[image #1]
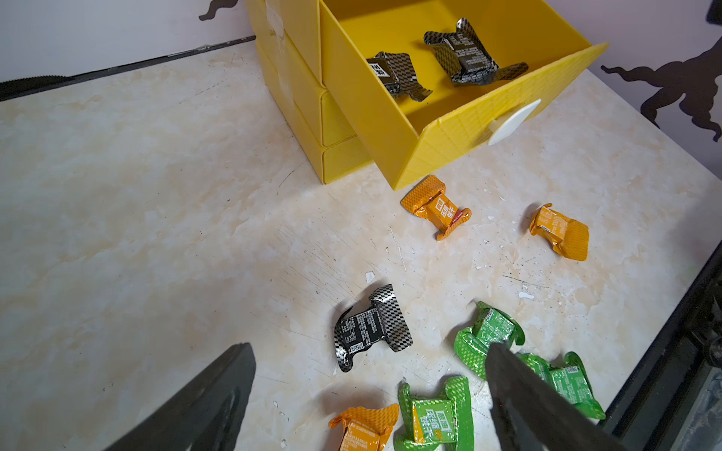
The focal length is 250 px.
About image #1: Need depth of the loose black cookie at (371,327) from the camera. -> 10.6 inches
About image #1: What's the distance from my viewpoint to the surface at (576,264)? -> 14.1 inches
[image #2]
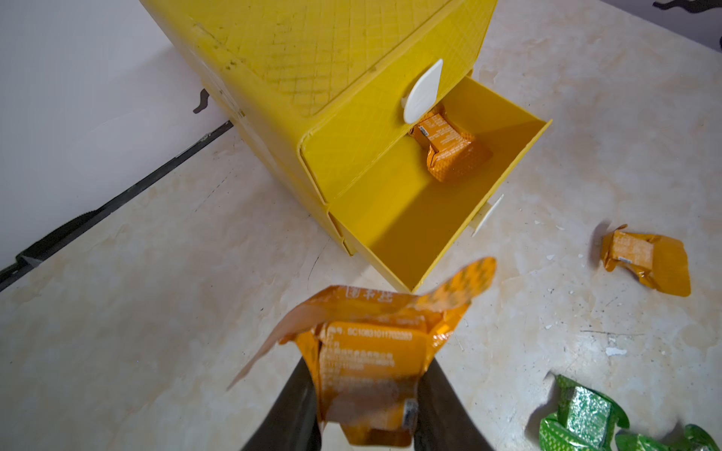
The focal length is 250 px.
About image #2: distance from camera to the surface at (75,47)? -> 11.5 inches
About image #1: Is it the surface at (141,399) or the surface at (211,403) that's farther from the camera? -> The surface at (141,399)
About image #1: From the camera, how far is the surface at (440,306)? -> 12.1 inches
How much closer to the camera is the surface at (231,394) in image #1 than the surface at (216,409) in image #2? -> 7.5 inches
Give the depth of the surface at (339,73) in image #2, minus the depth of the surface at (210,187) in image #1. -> -7.3 inches
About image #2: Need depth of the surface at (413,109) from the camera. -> 6.8 inches
